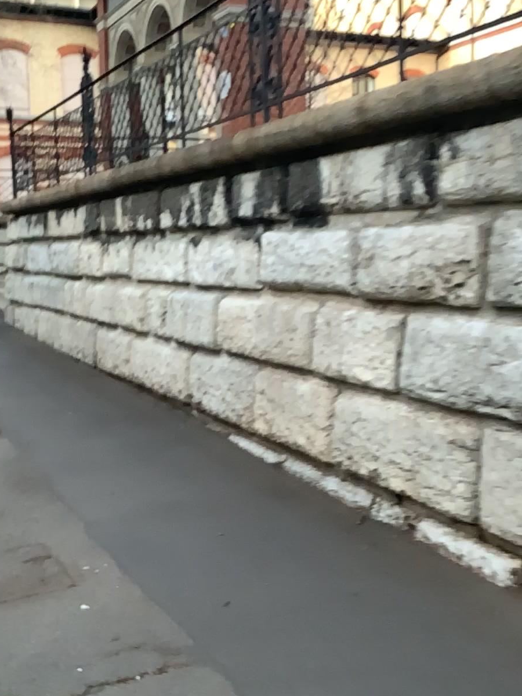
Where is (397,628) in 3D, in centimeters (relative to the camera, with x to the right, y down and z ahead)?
(48, 99, 332)

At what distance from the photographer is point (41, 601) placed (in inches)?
139

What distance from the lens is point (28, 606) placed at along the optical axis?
11.4 feet

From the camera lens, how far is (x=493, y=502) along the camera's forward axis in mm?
3827

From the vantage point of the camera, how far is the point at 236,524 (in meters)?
4.54

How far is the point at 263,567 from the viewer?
3.92 metres

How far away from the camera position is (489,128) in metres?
3.92

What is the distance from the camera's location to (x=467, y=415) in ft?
13.1

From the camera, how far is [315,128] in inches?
192

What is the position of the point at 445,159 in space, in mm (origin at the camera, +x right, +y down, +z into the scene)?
(837, -859, 4184)

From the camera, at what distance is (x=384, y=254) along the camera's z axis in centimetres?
459

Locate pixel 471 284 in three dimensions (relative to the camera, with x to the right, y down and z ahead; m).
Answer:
(0.91, -0.27, 4.01)
